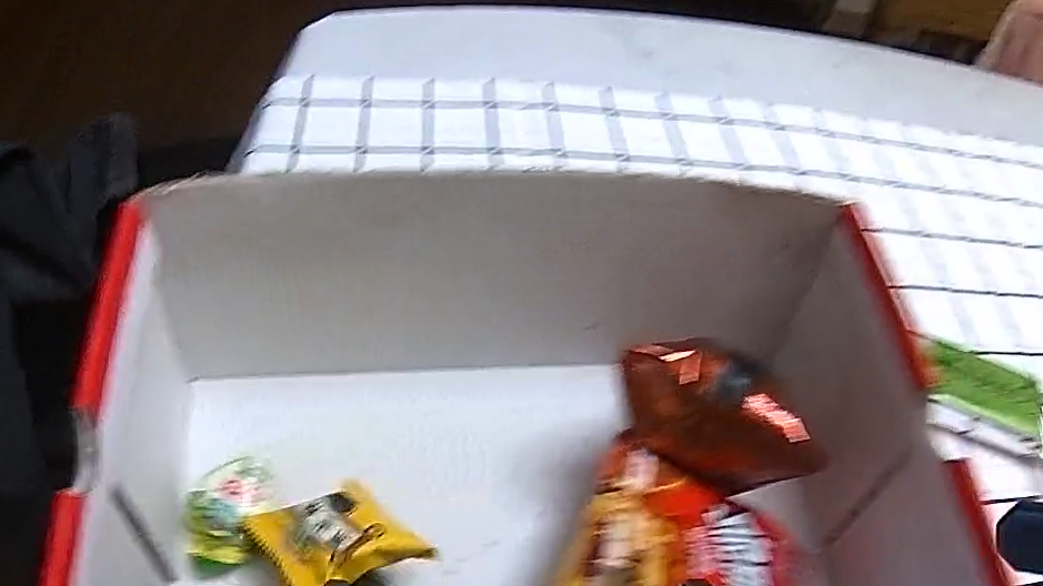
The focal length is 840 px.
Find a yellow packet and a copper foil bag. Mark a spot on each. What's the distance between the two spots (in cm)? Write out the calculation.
Yellow packet: at (339, 538), depth: about 28.4 cm
Copper foil bag: at (711, 416), depth: about 29.1 cm
Difference across the image: about 13.8 cm
Depth difference = 29.1 - 28.4 = 0.7 cm
Straight-line distance = sqrt(difference across the image^2 + depth difference^2) = sqrt(13.8^2 + 0.7^2) = 13.8 cm
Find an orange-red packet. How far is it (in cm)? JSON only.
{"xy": [628, 538], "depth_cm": 27.0}
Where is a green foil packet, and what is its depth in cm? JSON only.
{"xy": [989, 394], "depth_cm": 37.9}
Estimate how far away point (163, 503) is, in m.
0.294
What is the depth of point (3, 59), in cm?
169.1
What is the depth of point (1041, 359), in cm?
42.7
